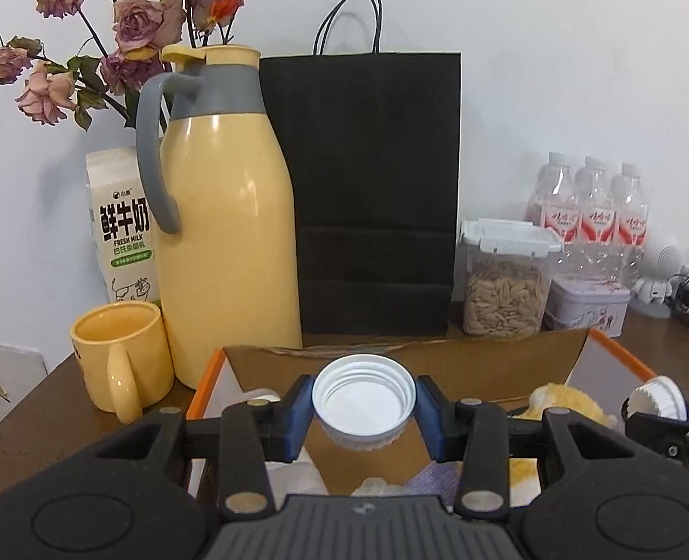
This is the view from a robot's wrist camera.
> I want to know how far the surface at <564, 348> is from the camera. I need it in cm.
32.2 centimeters
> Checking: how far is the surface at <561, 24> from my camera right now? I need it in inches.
17.1 inches
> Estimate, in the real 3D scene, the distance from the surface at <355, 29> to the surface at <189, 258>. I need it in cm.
38.3 centimeters
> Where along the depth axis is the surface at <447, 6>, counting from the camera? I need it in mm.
449 millimeters
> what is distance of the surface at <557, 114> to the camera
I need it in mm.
483 millimeters
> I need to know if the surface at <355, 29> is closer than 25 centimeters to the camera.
No
